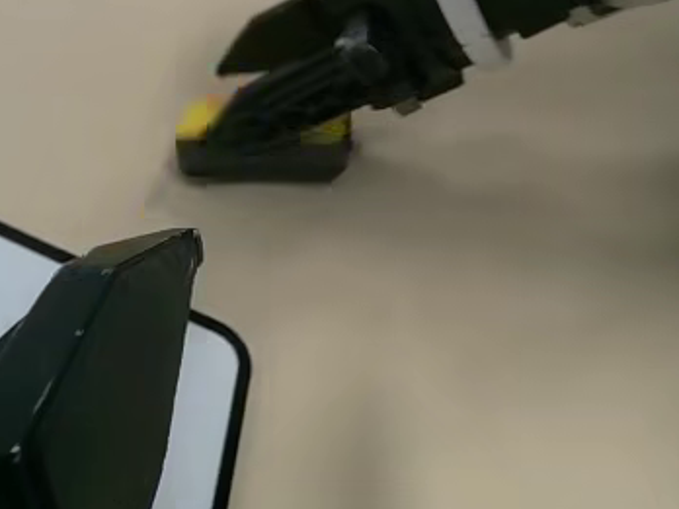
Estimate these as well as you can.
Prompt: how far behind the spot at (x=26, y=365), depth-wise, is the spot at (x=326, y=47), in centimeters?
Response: The gap is 21.6 cm.

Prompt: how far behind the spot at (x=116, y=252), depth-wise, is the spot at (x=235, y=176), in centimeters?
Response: The gap is 23.0 cm.

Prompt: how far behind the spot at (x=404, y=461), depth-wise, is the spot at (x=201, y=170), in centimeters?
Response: The gap is 10.0 cm.

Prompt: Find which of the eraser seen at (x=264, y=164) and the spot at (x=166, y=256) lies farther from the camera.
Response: The more distant is the eraser seen at (x=264, y=164).

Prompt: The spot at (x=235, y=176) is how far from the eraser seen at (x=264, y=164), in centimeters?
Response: approx 1.5 cm

